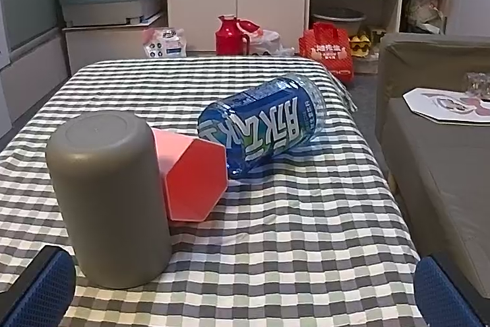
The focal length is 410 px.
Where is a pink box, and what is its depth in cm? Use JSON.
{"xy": [191, 176], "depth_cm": 29.3}
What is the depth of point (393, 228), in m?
0.297
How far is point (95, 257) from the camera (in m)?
0.237
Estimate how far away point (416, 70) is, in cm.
106.3
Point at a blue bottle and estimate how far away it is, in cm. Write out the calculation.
Pixel: (263, 125)
Edges: (245, 90), (281, 154)
Span in the image = sqrt((281 - 245)^2 + (154 - 90)^2) = 73 px
Actual span ≈ 6.5 cm
Depth = focal length * actual span / span in the image = 410 * 6.5 / 73 = 36.5 cm
